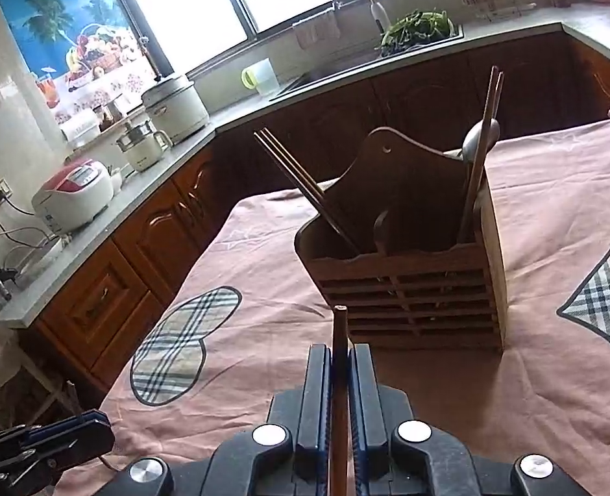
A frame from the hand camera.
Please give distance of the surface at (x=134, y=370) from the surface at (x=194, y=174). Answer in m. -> Straight line: 1.156 metres.
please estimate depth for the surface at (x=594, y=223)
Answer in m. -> About 0.352 metres from the camera.
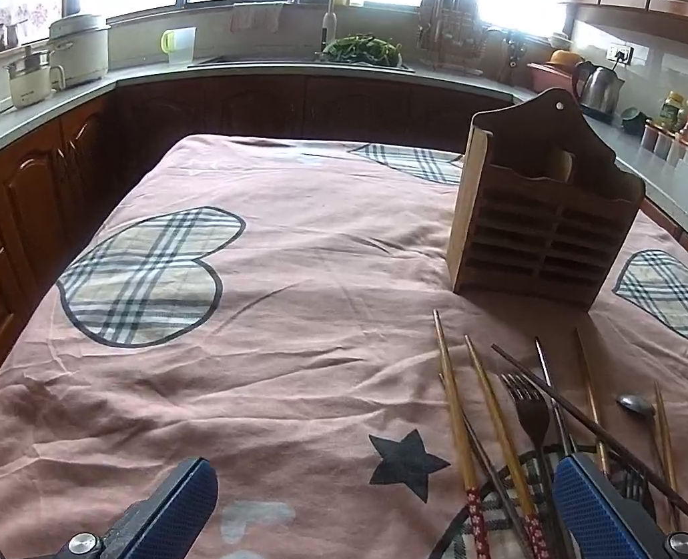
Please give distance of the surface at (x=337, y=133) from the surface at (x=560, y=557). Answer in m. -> Straight line: 1.428 metres.
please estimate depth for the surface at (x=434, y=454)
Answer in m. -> About 0.213 metres from the camera.
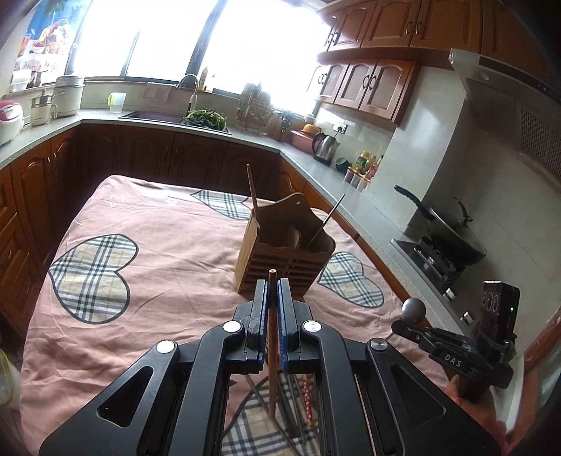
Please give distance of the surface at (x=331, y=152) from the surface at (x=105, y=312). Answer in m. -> Straight line: 1.680 metres.
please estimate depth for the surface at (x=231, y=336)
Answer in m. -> About 0.071 metres from the camera.
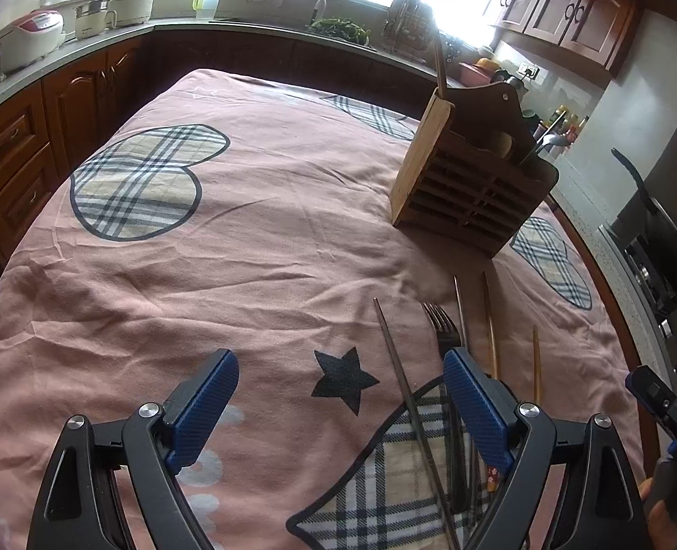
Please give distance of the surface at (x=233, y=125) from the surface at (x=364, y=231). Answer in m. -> Straight line: 0.237 metres.
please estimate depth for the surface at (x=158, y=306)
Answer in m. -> About 0.166 metres from the camera.
